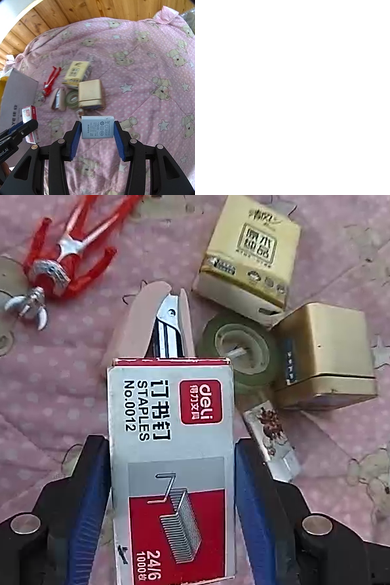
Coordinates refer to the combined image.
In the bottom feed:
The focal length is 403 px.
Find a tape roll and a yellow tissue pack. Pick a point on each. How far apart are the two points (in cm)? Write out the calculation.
Tape roll: at (240, 349), depth ≈ 23.0 cm
Yellow tissue pack: at (253, 254), depth ≈ 22.7 cm
Gap across the image ≈ 5.6 cm
Depth gap = 23.0 − 22.7 = 0.3 cm
Total distance = √(gap across the image² + depth gap²) = √(5.6² + 0.3²) = 5.6 cm
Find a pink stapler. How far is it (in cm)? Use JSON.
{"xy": [154, 326], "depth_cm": 20.6}
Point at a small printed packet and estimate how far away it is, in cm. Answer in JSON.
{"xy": [272, 434], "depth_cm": 21.7}
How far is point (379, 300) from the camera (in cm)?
28.3
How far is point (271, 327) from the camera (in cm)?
23.6
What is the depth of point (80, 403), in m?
0.201
